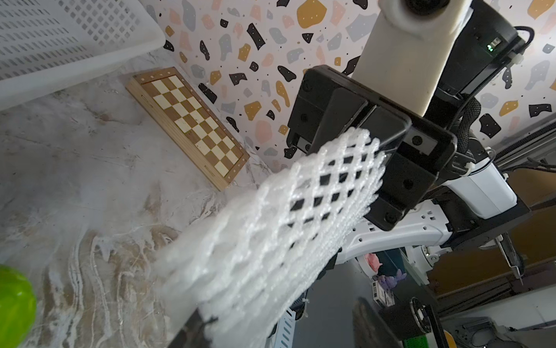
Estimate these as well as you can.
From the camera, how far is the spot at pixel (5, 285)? approx. 199 mm
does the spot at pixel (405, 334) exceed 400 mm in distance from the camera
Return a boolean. true
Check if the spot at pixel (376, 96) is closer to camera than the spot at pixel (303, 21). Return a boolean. true
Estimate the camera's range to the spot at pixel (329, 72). approx. 170 mm
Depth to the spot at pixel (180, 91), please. approx. 516 mm
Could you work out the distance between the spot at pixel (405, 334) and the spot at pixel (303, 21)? approx. 767 mm
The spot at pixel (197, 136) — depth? approx. 488 mm
